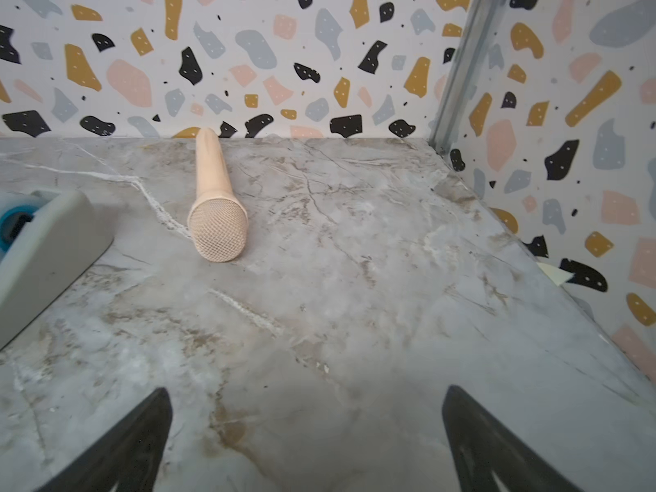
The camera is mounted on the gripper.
Question: How far into the scene is the surface at (405, 388), counting from the camera? Tell me briefly.
Answer: 179 millimeters from the camera.

Question: The beige microphone located at (214, 200) nearer to the lens than the surface at (406, 89)? (Y/N)
Answer: Y.

Question: Tell me how far into the scene the surface at (356, 281) sits, measured from the camera. Tell me briefly.
Answer: I'd say 236 millimeters.

Question: Depth to the grey tape dispenser located at (14, 273), please. Tell me briefly.
Answer: About 165 millimeters from the camera.

Question: Camera-to-surface at (259, 394) range? Tell me briefly.
Answer: The surface at (259, 394) sits about 166 millimeters away.

Question: Estimate the true distance between the beige microphone located at (214, 200) and the surface at (64, 226). Tell me briefly.
Answer: That's roughly 109 millimeters.

